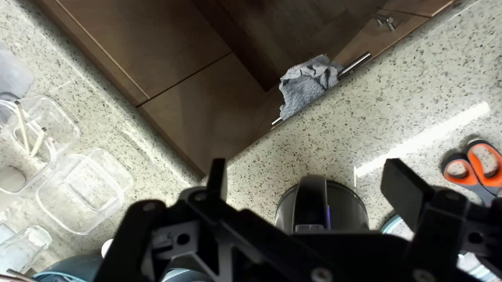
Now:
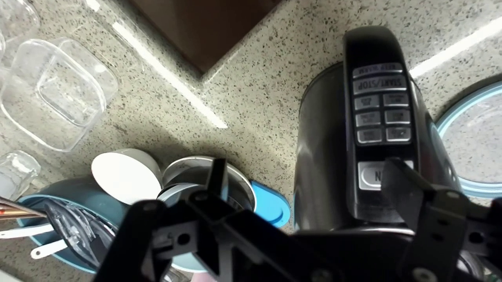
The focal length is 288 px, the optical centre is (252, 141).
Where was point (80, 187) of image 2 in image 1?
[85, 263]
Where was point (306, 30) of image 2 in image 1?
[280, 158]
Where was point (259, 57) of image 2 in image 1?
[246, 173]
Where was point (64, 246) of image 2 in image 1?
out of view
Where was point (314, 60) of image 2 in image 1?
[287, 178]
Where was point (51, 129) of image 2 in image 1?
[70, 211]
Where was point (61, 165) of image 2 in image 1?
[72, 240]
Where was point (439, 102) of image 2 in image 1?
[381, 214]
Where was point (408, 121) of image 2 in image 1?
hidden
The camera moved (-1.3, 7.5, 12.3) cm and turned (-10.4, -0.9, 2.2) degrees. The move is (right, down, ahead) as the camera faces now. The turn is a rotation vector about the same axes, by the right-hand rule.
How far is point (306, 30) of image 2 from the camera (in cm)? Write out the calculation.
Match in image 1: (280, 158)
Lens distortion: small
Corrected for the turn = (280, 158) rotated by (10.4, 0.9, -2.2) degrees = (284, 104)
Parallax in y = 104 - 30 = 74 px
Pixels from centre = 104 - 141 = -37 px
Depth = (focal length * move down - pixels from centre * move ahead) / parallax = (288 * 7.5 - (-37) * 12.3) / 74 = (2160 - (-455.1)) / 74 = 2615.1 / 74 = 35.3 cm
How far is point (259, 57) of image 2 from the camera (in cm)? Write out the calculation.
Match in image 1: (246, 173)
Lens distortion: small
Corrected for the turn = (246, 173) rotated by (10.4, 0.9, -2.2) degrees = (251, 121)
Parallax in y = 121 - 57 = 64 px
Pixels from centre = 121 - 141 = -20 px
Depth = (focal length * move down - pixels from centre * move ahead) / parallax = (288 * 7.5 - (-20) * 12.3) / 64 = (2160 - (-246)) / 64 = 2406 / 64 = 37.6 cm
